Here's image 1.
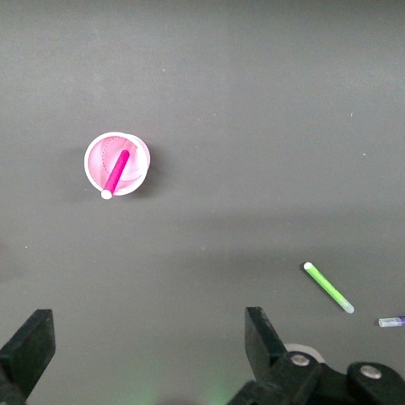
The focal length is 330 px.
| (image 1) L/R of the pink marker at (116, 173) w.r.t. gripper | left |
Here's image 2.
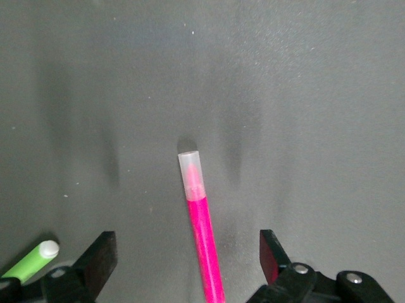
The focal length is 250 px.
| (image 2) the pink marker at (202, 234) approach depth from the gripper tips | 2 cm |
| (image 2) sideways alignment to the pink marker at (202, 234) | 1 cm right |
